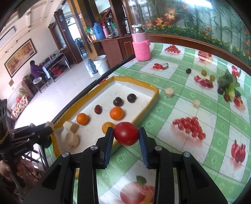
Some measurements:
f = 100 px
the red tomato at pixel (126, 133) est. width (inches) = 1.2
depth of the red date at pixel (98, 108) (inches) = 10.7
